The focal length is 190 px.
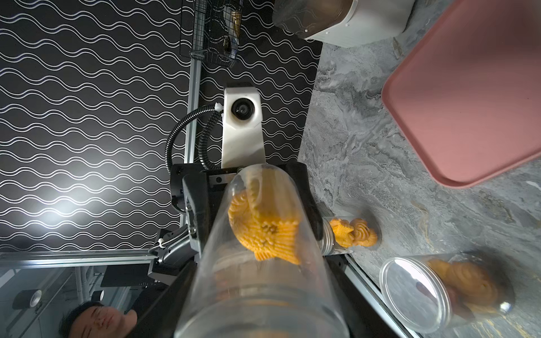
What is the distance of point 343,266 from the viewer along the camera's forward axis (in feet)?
1.421

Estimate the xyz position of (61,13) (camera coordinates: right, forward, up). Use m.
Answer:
(-0.507, 0.475, 0.359)

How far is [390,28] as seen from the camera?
343 millimetres

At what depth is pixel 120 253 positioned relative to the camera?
679 millimetres

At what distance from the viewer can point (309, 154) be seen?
633mm

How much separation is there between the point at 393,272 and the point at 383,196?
0.177 metres

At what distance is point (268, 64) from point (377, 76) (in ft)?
1.209

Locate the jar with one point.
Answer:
[263,298]

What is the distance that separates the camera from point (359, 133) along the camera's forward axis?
1.419 feet

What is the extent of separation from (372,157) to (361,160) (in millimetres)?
31

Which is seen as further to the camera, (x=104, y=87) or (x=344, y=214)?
(x=104, y=87)

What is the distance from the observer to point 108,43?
0.515 meters

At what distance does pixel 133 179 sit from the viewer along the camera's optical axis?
62.7 centimetres

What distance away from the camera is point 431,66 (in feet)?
0.979

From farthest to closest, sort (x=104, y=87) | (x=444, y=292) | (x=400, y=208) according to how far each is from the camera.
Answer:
1. (x=104, y=87)
2. (x=400, y=208)
3. (x=444, y=292)

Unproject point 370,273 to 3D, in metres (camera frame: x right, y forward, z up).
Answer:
(0.217, 0.376, -0.200)

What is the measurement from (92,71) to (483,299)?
0.863m

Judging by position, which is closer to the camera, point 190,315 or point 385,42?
point 190,315
